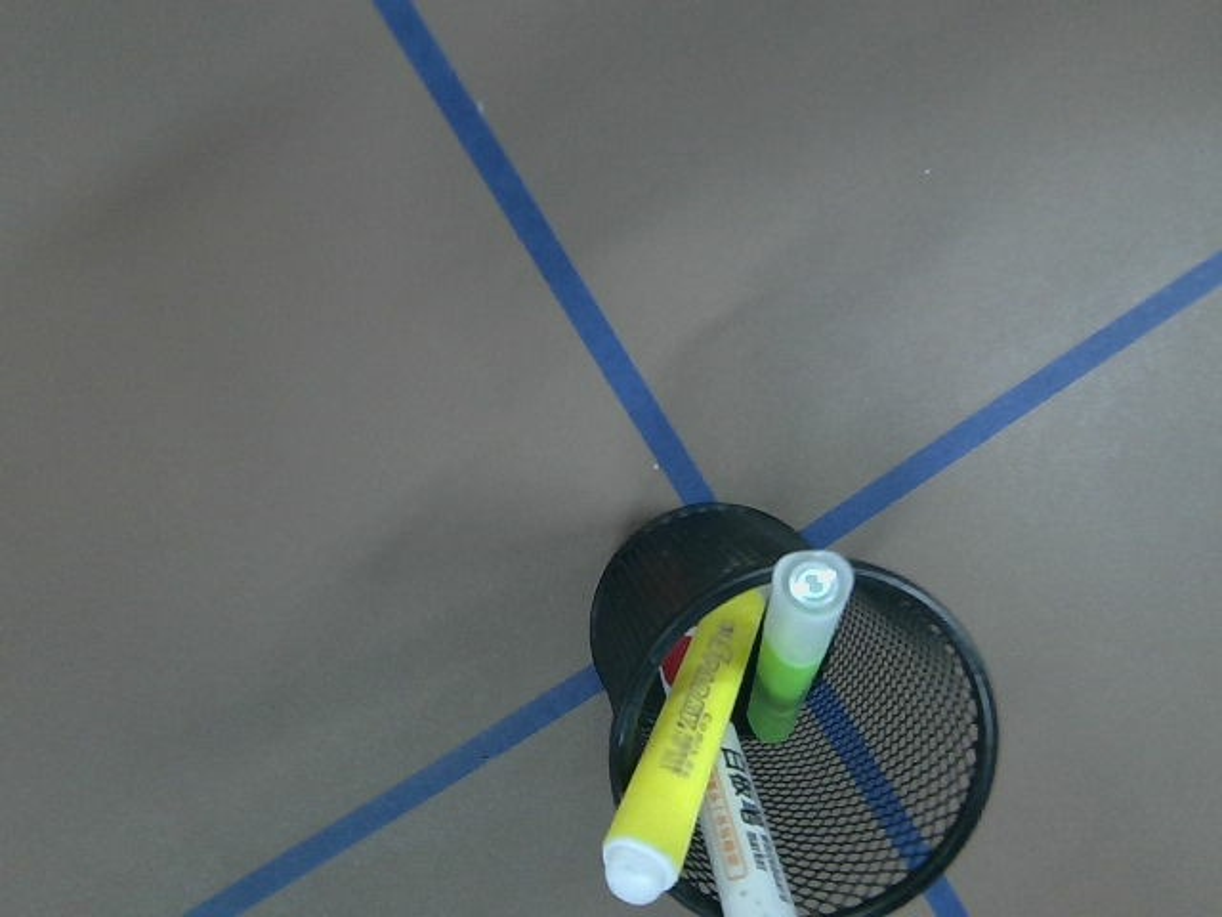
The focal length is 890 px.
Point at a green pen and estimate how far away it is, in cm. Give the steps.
Pixel: (812, 581)
Edges: (761, 639), (825, 652)
Apparent size = √((825 − 761)² + (652 − 639)²) = 65 px
Physical size ≈ 1.4 cm
Depth = focal length × physical size ÷ apparent size = 890 × 1.4 ÷ 65 = 19.2 cm
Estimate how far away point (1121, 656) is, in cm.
30.5
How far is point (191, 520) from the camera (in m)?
0.270
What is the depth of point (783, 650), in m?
0.201
